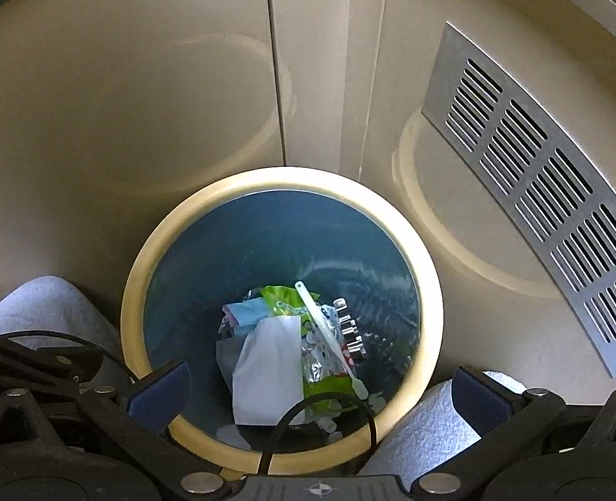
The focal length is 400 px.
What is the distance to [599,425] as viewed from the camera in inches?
2.47

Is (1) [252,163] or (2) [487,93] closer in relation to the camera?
(2) [487,93]

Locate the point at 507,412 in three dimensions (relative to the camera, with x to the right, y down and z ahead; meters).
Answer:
(0.051, 0.042, 0.089)

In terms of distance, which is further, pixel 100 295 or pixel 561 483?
pixel 100 295

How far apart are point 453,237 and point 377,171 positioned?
0.120m

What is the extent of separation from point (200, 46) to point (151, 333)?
25.8 cm

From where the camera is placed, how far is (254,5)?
0.866ft

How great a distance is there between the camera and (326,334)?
0.567m

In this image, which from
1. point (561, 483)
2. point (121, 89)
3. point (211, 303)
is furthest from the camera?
point (211, 303)

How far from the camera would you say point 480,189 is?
0.279 meters

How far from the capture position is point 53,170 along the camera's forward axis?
280 millimetres

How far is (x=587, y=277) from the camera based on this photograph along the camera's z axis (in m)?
0.210

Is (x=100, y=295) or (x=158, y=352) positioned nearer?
(x=158, y=352)

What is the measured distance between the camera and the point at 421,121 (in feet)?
1.010

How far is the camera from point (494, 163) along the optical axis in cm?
25.2

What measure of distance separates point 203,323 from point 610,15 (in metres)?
0.542

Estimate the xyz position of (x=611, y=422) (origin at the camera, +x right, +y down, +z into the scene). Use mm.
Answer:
(65, 36, 63)

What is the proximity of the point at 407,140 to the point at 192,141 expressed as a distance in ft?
0.633

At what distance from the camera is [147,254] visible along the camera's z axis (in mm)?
359

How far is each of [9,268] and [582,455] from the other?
0.443 m

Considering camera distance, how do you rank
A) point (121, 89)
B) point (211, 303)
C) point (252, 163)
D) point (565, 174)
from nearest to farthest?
point (565, 174) < point (121, 89) < point (252, 163) < point (211, 303)

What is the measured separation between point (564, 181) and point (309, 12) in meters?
0.235

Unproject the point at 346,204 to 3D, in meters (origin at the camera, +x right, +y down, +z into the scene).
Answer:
(0.040, -0.048, 0.418)
